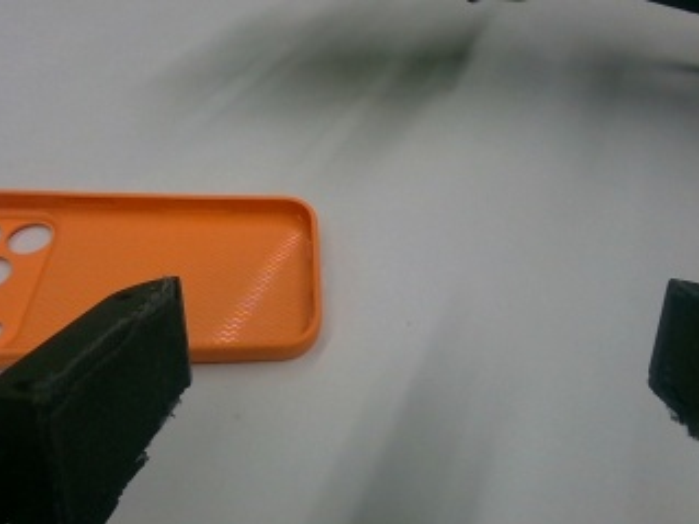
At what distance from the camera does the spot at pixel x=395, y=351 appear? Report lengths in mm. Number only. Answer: 177
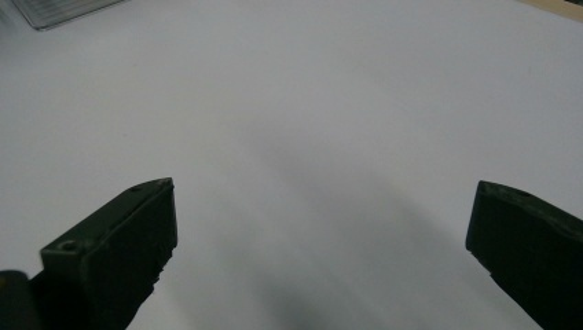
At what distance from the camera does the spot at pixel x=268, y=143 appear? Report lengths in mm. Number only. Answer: 183
